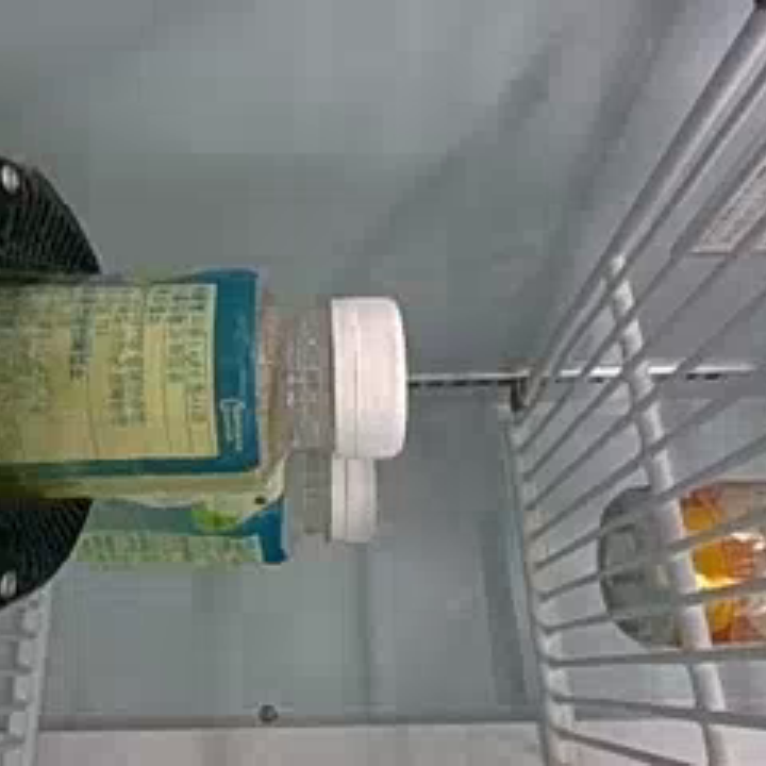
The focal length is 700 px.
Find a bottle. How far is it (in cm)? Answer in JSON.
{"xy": [106, 387], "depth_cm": 13.6}
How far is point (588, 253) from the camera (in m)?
0.304
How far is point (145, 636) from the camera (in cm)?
40.5
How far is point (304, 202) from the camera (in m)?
0.269
